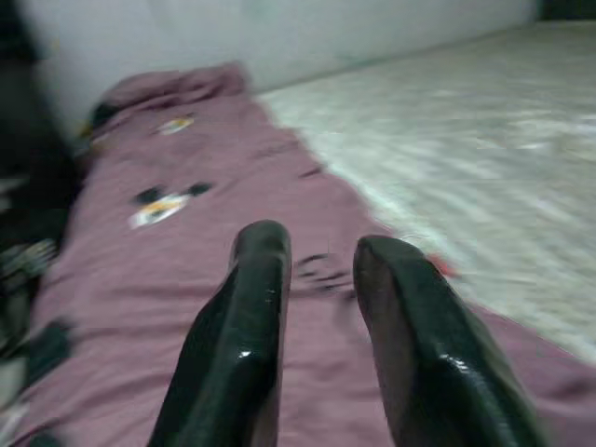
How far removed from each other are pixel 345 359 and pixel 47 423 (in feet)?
0.760

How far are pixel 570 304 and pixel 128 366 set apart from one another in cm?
37.7

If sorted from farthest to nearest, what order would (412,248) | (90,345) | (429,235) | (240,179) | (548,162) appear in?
(240,179) > (548,162) > (429,235) > (90,345) > (412,248)

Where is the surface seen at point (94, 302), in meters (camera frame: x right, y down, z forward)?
(-0.223, 0.087, 0.408)

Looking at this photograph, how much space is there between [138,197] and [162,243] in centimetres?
20.4

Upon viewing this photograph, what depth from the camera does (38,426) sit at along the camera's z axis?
0.950 ft

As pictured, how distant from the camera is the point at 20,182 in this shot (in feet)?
2.935

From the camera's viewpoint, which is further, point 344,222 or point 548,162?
point 548,162

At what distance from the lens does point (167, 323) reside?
0.354 metres

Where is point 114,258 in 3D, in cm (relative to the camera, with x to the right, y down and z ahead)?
(-24.1, 4.7, 48.8)

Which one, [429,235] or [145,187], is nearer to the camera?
[429,235]

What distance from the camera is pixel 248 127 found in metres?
0.870

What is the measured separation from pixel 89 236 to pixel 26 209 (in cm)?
50.0

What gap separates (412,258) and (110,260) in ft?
1.603

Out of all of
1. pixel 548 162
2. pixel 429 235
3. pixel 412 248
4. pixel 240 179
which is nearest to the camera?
pixel 412 248

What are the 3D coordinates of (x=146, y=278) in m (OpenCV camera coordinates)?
(-0.172, 0.064, 0.422)

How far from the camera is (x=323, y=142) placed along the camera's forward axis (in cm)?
78.0

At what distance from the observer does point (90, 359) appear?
334 millimetres

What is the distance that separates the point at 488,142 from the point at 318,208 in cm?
33.5

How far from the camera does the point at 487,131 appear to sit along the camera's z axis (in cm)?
67.5

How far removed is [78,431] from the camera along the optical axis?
27.2 centimetres

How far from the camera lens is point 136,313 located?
1.230 feet

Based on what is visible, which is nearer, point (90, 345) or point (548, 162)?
point (90, 345)
